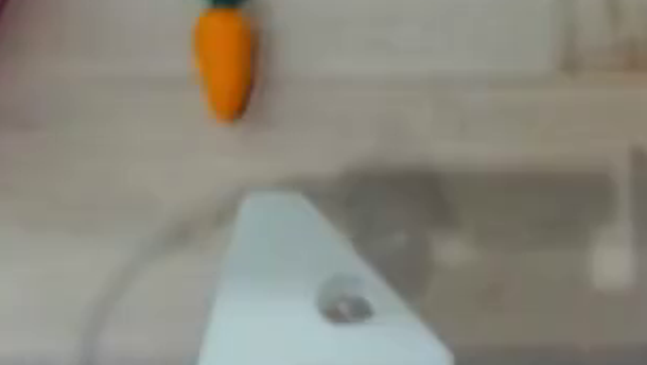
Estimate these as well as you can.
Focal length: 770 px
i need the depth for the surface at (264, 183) about 41.6 cm
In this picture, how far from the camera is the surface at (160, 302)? about 41.3 cm
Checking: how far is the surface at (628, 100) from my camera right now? about 39.7 cm
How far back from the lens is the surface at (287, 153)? about 41.7 cm
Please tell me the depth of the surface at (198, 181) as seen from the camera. about 42.1 cm
